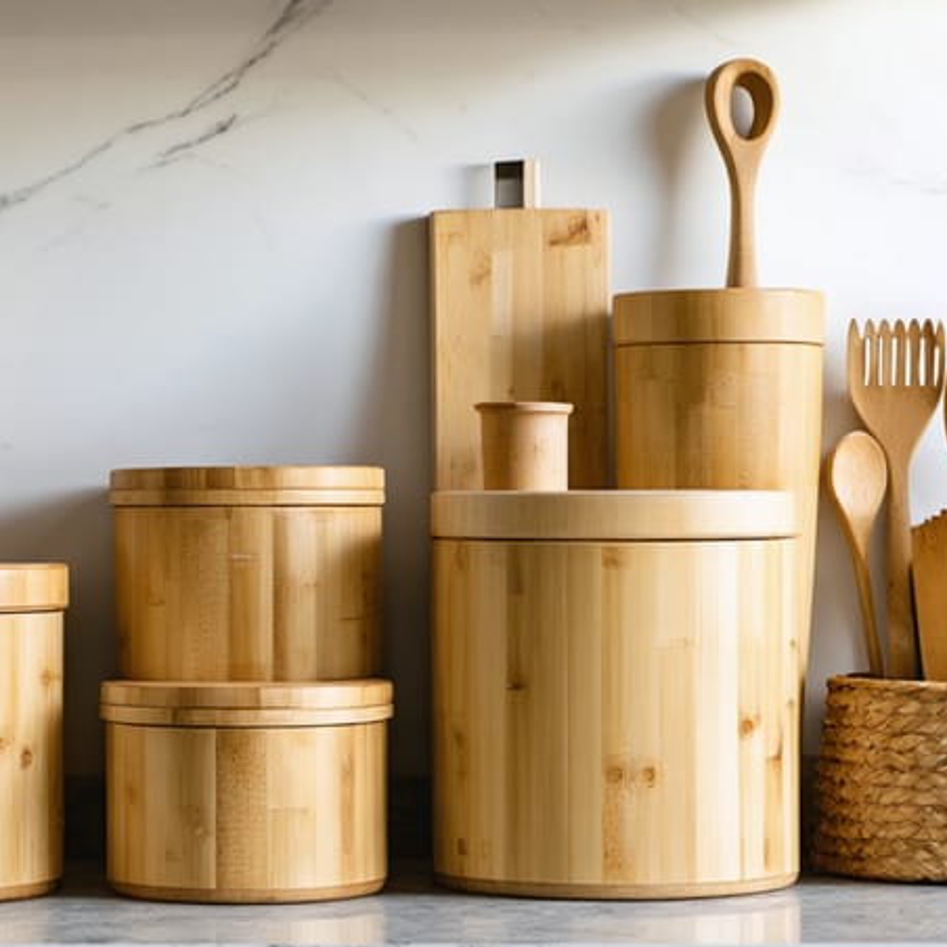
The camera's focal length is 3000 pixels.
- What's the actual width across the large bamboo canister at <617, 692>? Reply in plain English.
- It's about 0.18 meters across.
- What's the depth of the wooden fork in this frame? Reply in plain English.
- The camera is 1.63 meters from the wooden fork.
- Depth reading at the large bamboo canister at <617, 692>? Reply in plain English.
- 1.48 meters from the camera.
